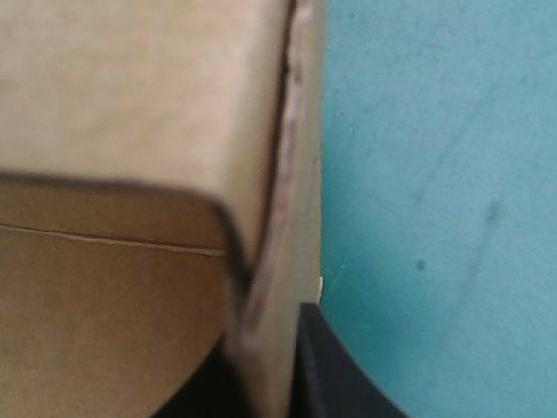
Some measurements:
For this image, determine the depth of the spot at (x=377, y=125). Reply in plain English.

The estimated depth of the spot at (x=377, y=125) from the camera is 9.5 inches.

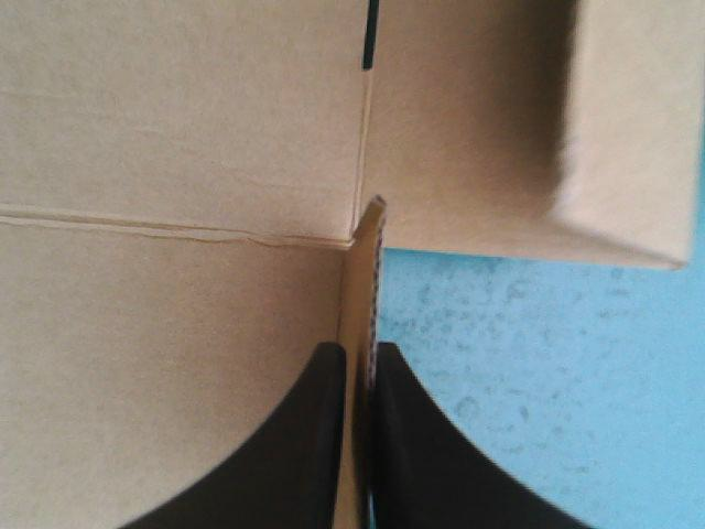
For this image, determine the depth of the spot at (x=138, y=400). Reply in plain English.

The estimated depth of the spot at (x=138, y=400) from the camera is 7.4 inches.

